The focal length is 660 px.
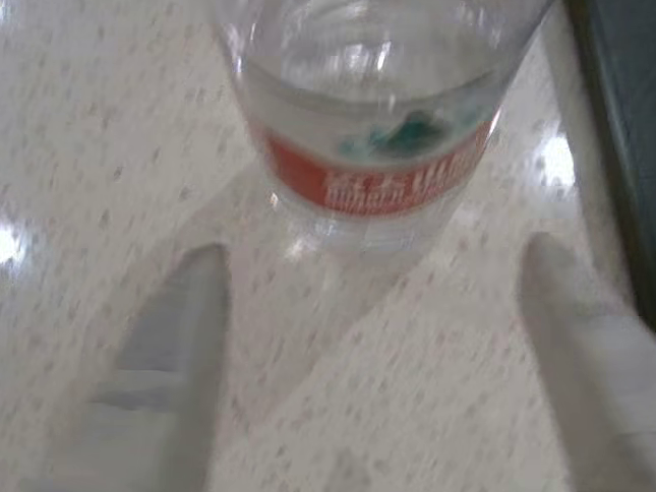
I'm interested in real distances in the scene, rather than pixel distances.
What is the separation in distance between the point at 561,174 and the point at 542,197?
0.037 feet

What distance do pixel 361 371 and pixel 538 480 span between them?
0.07 meters

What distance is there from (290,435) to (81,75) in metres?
0.16

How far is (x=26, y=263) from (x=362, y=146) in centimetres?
15.8

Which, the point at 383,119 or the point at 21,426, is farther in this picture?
the point at 21,426

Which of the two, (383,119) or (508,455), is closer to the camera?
(383,119)

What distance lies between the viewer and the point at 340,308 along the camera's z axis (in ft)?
0.76

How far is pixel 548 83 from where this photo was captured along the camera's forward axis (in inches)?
9.81

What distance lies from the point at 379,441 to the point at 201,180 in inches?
4.46

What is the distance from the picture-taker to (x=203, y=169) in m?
0.25

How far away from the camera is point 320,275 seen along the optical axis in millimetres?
234

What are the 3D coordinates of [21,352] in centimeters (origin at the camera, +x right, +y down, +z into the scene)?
(-10.9, 3.8, 22.9)

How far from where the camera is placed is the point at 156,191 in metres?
0.24

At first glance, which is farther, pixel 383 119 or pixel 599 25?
pixel 599 25

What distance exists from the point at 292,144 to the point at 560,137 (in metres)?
0.14

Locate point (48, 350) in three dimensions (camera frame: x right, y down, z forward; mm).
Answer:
(-99, 37, 229)

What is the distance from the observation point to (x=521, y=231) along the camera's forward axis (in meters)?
0.23

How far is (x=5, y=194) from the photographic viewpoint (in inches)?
9.69

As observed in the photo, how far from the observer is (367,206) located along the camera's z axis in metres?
0.16

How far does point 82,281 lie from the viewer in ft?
0.77

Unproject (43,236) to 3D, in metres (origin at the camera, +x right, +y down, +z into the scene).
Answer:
(-0.105, -0.003, 0.241)
